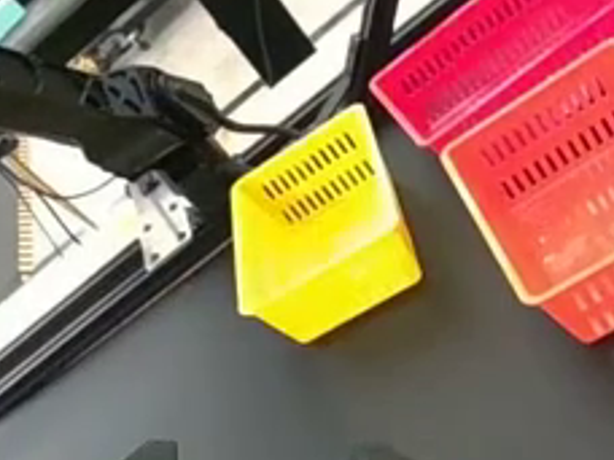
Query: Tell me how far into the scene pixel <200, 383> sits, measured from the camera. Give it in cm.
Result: Maybe 60.4cm.
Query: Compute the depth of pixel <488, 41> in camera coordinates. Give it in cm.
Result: About 64.3cm.
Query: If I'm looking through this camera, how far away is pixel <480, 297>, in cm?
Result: The camera is 51.2cm from pixel <480, 297>.
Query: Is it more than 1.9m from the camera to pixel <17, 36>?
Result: Nope
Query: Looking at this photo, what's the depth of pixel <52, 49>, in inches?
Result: Somewhere near 40.4in.
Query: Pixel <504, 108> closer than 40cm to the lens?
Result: Nope
